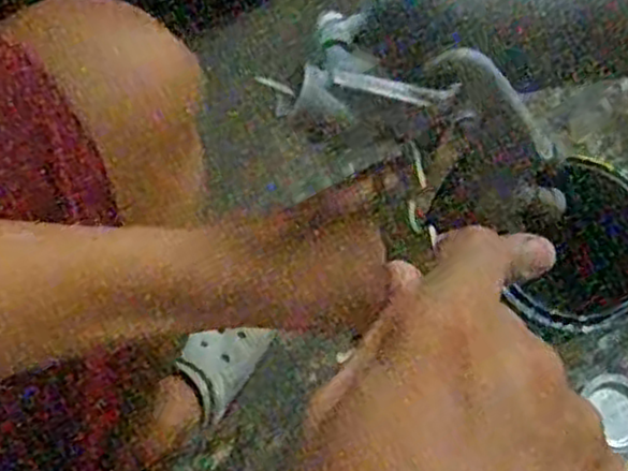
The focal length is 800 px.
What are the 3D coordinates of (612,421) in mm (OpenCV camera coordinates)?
(290, 180, 758)

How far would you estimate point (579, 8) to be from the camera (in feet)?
1.005

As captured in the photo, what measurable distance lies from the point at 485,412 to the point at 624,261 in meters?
0.514

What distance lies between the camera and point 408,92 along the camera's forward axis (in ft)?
0.958

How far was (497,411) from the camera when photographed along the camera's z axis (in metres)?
0.207

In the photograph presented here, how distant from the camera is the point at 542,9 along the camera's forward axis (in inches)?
12.16

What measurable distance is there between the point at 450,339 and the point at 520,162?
0.398 ft

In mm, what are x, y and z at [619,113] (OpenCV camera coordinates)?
(376, -150, 951)

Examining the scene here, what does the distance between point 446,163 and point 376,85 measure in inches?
1.74

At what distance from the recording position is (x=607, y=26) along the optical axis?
0.309m

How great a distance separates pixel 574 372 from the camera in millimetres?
850

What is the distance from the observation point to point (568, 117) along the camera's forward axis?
96.7cm

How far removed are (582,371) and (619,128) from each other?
314 mm

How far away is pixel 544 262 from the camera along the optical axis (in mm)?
328

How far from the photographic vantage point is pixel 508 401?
8.19 inches

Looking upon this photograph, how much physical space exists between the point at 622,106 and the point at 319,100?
774mm

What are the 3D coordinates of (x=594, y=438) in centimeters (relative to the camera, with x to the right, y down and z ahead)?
(7.8, 5.6, 21.7)
